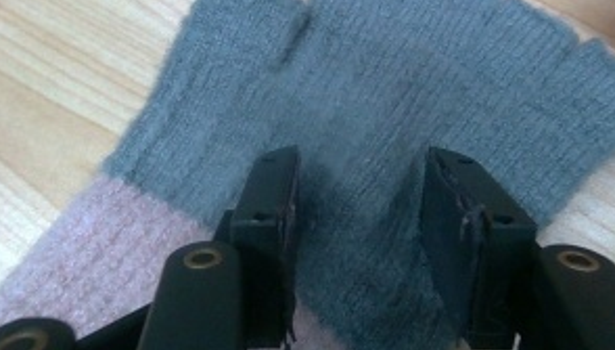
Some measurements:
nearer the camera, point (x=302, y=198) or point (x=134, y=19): point (x=302, y=198)
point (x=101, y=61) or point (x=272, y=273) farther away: point (x=101, y=61)
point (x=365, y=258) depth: 9.2 centimeters
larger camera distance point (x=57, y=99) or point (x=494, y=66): point (x=57, y=99)
